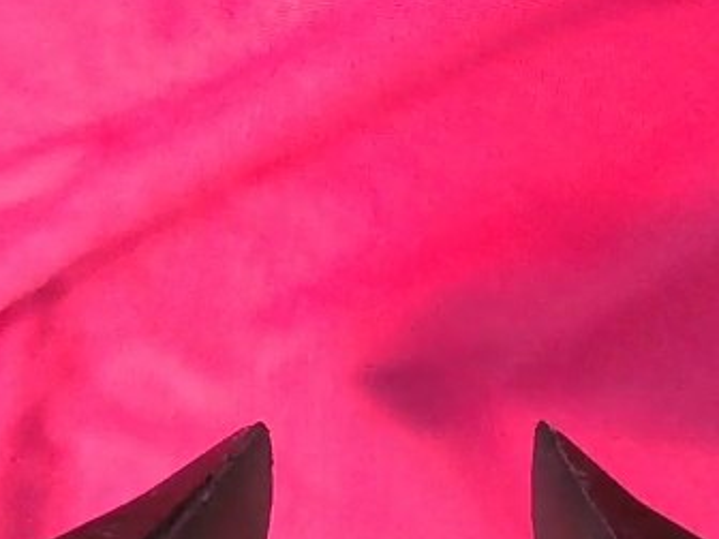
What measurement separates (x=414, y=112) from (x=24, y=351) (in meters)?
0.106

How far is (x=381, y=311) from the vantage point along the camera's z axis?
0.175 metres

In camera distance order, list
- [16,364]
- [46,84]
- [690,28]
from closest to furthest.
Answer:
[690,28] → [46,84] → [16,364]

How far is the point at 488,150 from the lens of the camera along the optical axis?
16.0 cm

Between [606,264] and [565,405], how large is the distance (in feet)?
0.104

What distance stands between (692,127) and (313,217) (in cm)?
7.4

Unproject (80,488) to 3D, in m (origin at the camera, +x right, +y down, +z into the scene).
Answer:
(-0.069, 0.054, 0.208)

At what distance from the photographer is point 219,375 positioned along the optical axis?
0.622 ft

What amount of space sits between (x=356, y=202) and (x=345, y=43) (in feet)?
0.098

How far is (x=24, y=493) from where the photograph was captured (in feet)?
0.697

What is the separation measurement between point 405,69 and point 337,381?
0.067 meters

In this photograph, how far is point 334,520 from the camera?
195 mm

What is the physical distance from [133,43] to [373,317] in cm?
7.1

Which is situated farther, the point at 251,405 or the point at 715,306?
the point at 251,405

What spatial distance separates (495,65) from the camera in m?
0.155

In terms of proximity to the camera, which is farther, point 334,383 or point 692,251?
point 334,383

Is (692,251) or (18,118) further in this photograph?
(18,118)

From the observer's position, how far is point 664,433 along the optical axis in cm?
16.9

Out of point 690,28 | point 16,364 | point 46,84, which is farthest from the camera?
point 16,364

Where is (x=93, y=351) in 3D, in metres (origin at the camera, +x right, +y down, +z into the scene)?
(-0.060, 0.019, 0.194)

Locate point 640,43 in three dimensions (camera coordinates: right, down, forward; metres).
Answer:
(0.050, -0.040, 0.148)

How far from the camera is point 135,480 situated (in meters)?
0.204

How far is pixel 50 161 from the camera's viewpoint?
0.596 feet
